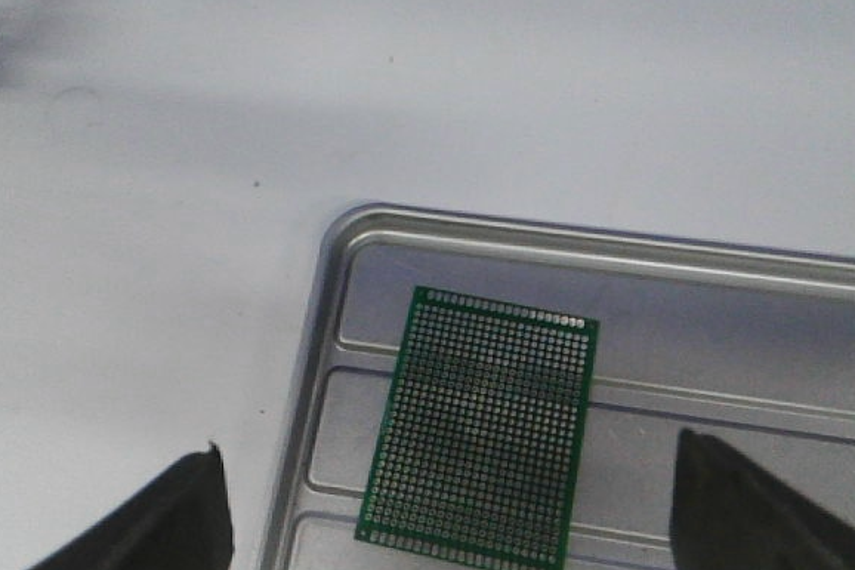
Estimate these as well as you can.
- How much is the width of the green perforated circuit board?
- It measures about 2.3 inches.
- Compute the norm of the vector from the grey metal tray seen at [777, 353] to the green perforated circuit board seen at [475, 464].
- My estimate is 3.9 inches.
